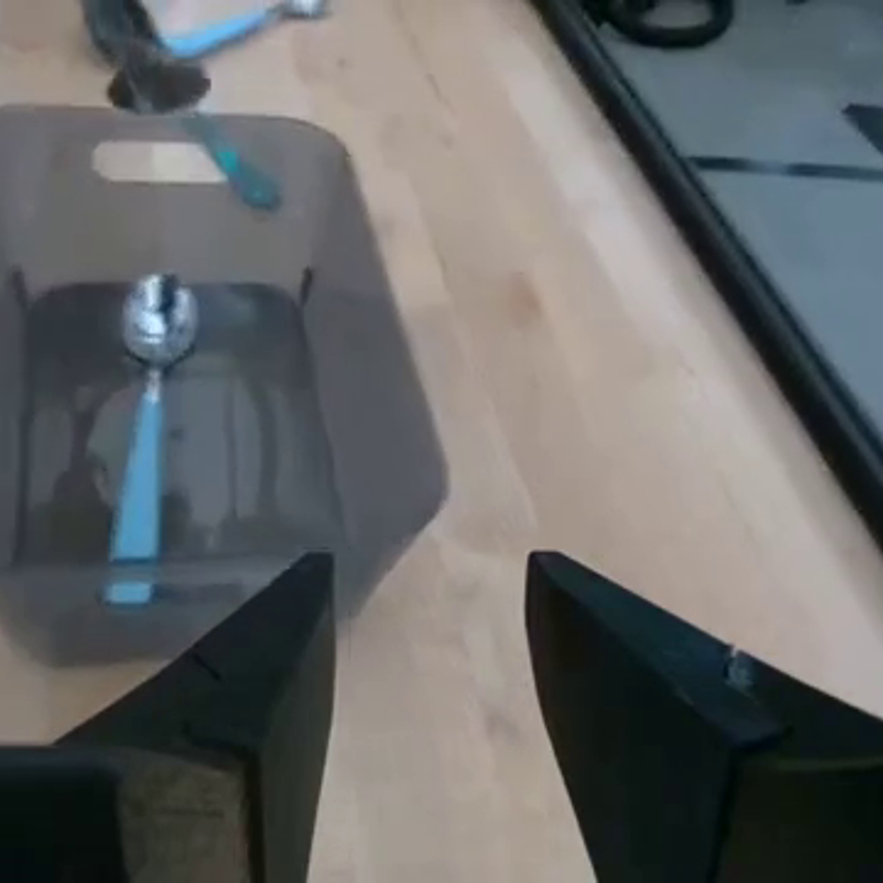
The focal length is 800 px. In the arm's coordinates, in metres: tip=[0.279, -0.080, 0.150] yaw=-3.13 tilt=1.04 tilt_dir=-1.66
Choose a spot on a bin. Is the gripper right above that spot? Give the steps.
Bin: at (187, 369)
Where the gripper would land: (295, 849)
Error right in the picture: about -0.056 m
Error up in the picture: about 0.182 m
Picture right, in the arm's axes = (cos(yaw), sin(yaw)) = (cos(-3.13), sin(-3.13)) = (-1.000, -0.012)
Picture up, in the arm's axes = (-sin(yaw), cos(yaw)) = (0.012, -1.000)
Move = error right * picture right + error up * picture up = -0.056 * (-1.000, -0.012) + 0.182 * (0.012, -1.000) = (0.058, -0.181) m
Goal = tip + move = (0.279, -0.080) + (0.058, -0.181) = (0.337, -0.261) m
Distance to move = sqrt(0.058^2 + (-0.181)^2) = 0.190 m
Lined up (within 0.02 m)? 0.190 >= 0.02, so no
